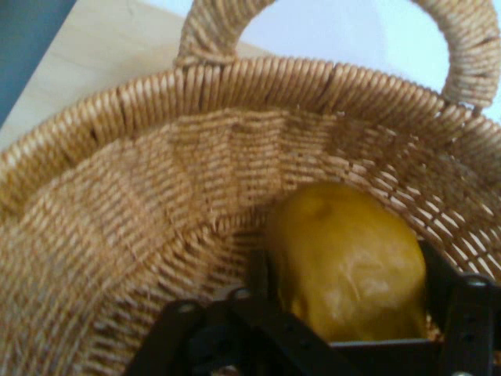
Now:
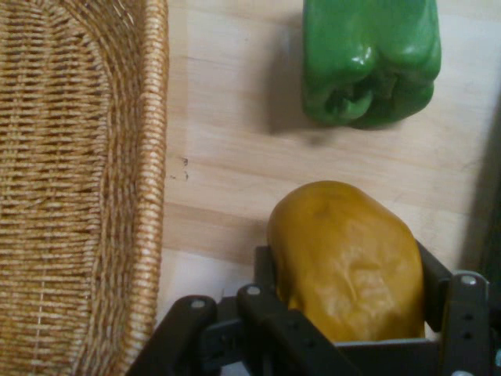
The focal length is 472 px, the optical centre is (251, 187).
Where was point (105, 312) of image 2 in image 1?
out of view
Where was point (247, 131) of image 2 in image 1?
out of view
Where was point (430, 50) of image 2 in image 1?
out of view
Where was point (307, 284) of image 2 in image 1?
moved
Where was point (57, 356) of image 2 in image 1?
out of view
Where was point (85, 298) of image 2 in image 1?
out of view
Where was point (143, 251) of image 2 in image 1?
out of view
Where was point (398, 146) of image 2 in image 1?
out of view
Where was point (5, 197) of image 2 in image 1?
out of view
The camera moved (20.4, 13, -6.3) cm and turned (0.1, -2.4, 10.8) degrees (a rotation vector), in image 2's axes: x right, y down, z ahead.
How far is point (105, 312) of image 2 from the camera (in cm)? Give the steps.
Match in image 1: out of view, so can't triangulate
Depth ≈ 22.8 cm
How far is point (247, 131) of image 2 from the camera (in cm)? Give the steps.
Match in image 1: out of view, so can't triangulate
Depth ≈ 26.1 cm
